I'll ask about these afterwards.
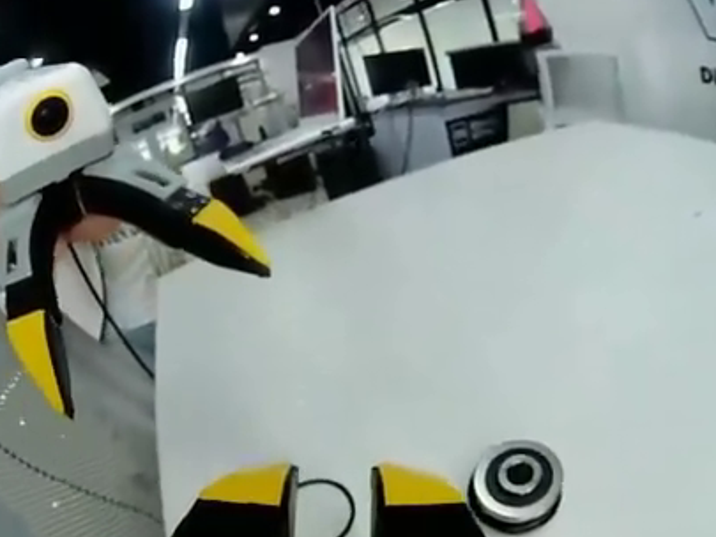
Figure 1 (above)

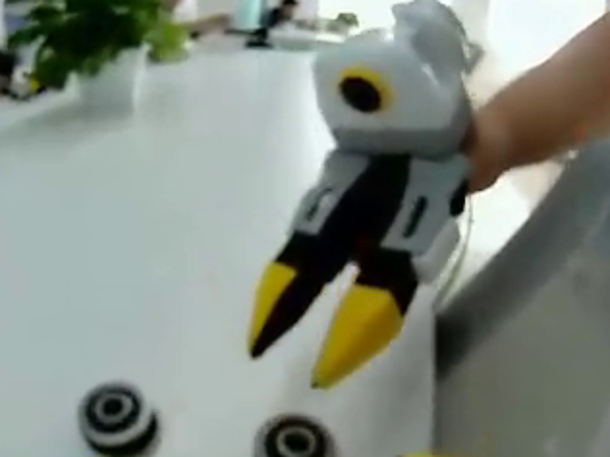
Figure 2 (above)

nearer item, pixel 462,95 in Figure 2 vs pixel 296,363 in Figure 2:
pixel 462,95 in Figure 2
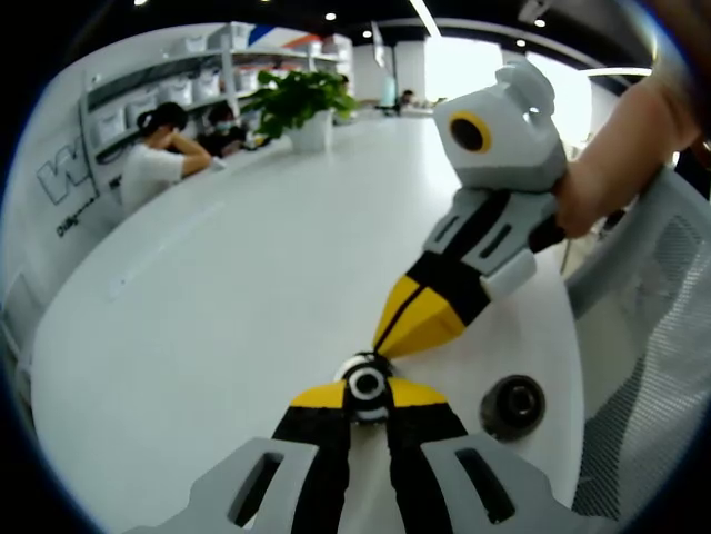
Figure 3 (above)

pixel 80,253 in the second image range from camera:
0.33 meters
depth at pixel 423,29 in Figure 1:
3.25 meters
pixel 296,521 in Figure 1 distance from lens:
0.15 meters
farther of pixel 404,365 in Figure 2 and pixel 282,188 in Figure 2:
pixel 282,188 in Figure 2
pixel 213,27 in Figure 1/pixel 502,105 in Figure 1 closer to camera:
pixel 502,105 in Figure 1
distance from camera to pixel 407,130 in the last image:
0.93 meters
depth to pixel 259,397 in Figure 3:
0.13 meters
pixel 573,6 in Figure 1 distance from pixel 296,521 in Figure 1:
2.66 meters
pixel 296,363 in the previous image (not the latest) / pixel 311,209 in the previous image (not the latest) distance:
0.10 meters
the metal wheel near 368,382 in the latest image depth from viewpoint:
0.11 meters
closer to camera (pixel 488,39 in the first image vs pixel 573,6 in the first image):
pixel 573,6 in the first image
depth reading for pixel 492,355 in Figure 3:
0.15 meters
